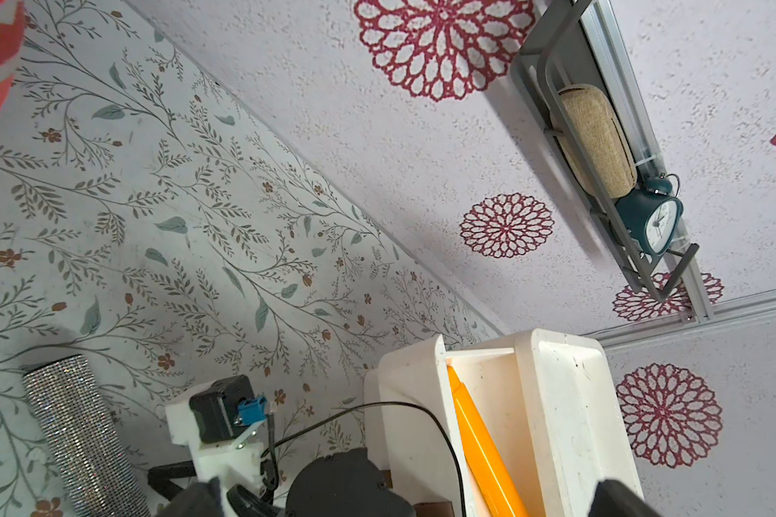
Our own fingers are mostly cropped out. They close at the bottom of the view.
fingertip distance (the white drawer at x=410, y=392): 10.8 in
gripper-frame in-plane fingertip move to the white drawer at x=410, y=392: left by 0.2 in, down by 6.5 in
